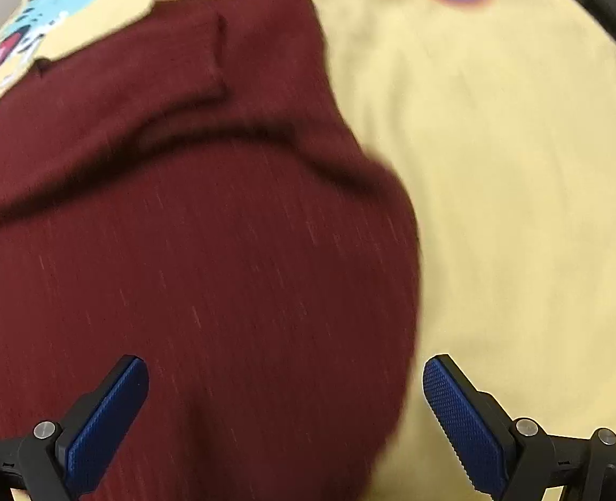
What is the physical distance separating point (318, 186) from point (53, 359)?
18.4cm

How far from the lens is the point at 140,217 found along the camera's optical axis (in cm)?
16.7

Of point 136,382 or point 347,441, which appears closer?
point 136,382

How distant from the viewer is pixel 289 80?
0.174m

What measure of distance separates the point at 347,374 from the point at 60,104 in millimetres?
298

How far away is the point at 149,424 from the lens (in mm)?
129

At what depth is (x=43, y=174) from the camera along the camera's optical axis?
17.4cm

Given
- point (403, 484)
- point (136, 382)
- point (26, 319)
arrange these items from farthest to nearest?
point (26, 319) → point (403, 484) → point (136, 382)

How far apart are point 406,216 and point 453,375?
0.077 metres

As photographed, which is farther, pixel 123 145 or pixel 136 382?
pixel 123 145

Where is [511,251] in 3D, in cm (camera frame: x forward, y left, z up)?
(14.6, -10.5, 0.0)

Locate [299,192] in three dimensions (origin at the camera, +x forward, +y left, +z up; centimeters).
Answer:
(16.1, 0.4, 2.9)

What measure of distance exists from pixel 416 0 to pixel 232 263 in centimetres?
27.5

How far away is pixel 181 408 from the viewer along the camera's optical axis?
131 millimetres

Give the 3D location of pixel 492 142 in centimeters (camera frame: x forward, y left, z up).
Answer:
(16.7, -11.1, 6.5)

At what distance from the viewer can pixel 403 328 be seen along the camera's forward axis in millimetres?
133

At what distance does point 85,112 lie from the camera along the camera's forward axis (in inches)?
7.38

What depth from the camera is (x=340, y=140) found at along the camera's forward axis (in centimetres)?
16.3

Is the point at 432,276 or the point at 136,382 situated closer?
the point at 136,382

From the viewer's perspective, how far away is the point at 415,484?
0.117 metres

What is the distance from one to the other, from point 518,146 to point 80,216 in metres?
0.278

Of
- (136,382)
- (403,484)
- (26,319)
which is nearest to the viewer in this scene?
(136,382)

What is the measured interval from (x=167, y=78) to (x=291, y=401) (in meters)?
0.205
